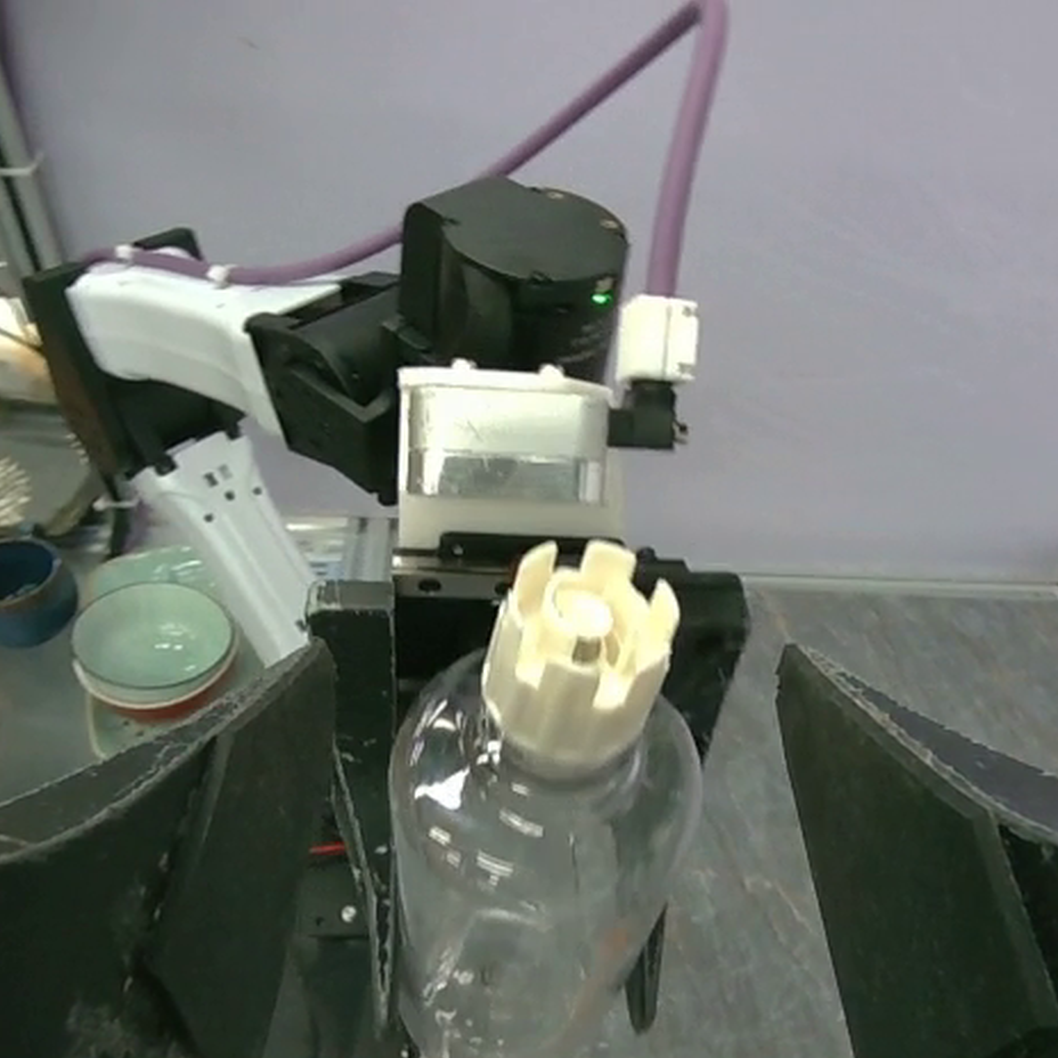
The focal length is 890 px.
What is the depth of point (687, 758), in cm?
18.3
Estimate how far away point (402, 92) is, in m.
0.608
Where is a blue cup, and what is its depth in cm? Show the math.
Location: (17, 591)
Opposite edges: (17, 539), (17, 646)
Span in pixels = 646 - 539 = 107 px
True span: about 9.1 cm
Depth = focal length * true span / span in pixels = 890 * 9.1 / 107 = 75.7 cm
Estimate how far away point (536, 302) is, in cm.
25.2
